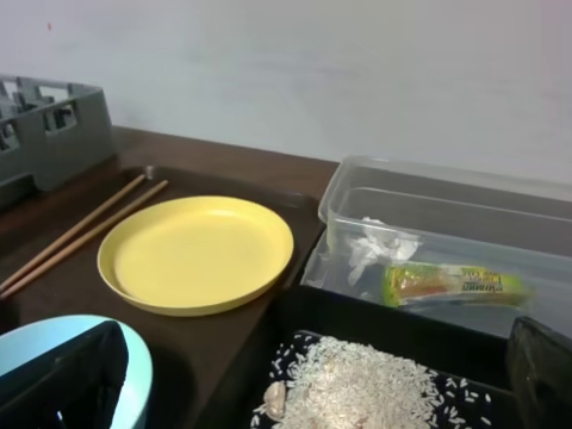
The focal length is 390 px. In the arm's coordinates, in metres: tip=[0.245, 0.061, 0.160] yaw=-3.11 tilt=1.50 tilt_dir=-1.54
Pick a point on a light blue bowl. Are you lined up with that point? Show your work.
Light blue bowl: at (28, 341)
Going straight down, the gripper lands: below the image
Error right in the image ~ -0.175 m
Error up in the image ~ 0.107 m
Image right, in the arm's axes = (cos(yaw), sin(yaw)) = (cos(-3.11), sin(-3.11)) = (-1.000, -0.032)
Image up, in the arm's axes = (-sin(yaw), cos(yaw)) = (0.032, -1.000)
Move = error right * image right + error up * image up = -0.175 * (-1.000, -0.032) + 0.107 * (0.032, -1.000) = (0.178, -0.101) m
Goal = tip + move = (0.245, 0.061) + (0.178, -0.101) = (0.423, -0.040) m
Length of the move = sqrt(0.178**2 + (-0.101)**2) = 0.205 m
Lined up (within 0.02 m)? 0.205 >= 0.02, so no
